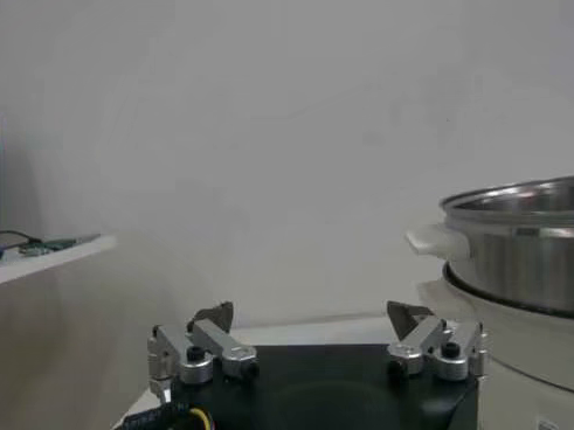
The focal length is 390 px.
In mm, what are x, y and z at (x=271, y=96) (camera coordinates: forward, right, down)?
(694, -27, -212)

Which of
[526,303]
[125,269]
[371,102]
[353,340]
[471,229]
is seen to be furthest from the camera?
[125,269]

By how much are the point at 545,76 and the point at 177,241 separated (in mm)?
697

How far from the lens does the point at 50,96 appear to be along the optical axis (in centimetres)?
77.6

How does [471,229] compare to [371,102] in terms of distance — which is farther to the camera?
[371,102]

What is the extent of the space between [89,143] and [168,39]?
0.848 ft

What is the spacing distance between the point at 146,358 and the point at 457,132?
73.9cm

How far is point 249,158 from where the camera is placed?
0.713 meters

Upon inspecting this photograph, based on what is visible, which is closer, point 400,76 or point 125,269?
point 400,76

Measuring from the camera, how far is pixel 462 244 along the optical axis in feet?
1.081

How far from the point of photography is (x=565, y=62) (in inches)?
23.68

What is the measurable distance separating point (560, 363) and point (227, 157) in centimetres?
58.5

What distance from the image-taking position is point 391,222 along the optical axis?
678 millimetres

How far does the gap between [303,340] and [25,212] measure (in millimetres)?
645

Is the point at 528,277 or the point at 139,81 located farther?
the point at 139,81

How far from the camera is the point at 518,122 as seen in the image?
2.043 ft

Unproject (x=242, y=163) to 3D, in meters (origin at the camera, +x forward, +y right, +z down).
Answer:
(0.716, -0.082, -0.096)

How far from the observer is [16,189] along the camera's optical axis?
0.811m

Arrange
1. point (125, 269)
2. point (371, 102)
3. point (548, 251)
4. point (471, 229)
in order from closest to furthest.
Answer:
point (548, 251) → point (471, 229) → point (371, 102) → point (125, 269)

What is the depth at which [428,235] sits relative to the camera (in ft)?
1.204

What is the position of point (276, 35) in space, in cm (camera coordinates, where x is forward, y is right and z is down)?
(68.4, -1.9, -31.6)

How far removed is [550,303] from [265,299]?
1.737ft

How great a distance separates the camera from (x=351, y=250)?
0.696 meters
